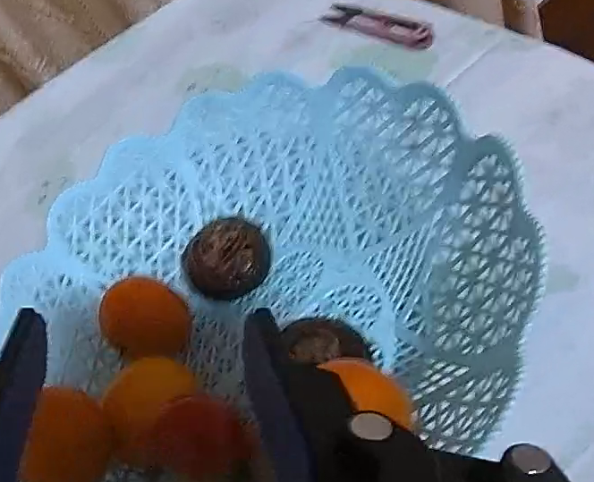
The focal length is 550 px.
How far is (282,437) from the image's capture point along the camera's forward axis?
9.3cm

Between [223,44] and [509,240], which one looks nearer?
[509,240]

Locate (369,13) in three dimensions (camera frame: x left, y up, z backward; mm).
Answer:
(-55, 150, -351)

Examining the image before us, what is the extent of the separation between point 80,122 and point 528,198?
339mm

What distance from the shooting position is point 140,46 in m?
0.451

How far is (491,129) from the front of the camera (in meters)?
0.250

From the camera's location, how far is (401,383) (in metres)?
0.188

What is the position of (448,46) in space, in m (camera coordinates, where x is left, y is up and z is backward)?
(-0.093, 0.107, -0.299)

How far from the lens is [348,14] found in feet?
1.185

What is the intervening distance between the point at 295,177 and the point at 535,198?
10.9 cm

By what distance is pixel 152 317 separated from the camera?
0.691 feet

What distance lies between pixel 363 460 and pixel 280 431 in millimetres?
20

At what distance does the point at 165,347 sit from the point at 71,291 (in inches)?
2.34

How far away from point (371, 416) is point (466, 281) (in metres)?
0.105

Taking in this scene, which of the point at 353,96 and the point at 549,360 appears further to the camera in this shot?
the point at 353,96

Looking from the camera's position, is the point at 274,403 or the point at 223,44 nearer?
the point at 274,403

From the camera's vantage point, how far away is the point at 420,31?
1.030ft

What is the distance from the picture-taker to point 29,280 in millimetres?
226

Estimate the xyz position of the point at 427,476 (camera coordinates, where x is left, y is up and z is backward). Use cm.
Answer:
(-2.1, -3.5, -7.6)

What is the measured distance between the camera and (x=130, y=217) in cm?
25.5

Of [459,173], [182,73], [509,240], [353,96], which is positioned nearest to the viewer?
[509,240]

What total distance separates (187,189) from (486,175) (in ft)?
0.472

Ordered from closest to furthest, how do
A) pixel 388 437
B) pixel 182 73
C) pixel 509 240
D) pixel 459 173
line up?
pixel 388 437 → pixel 509 240 → pixel 459 173 → pixel 182 73
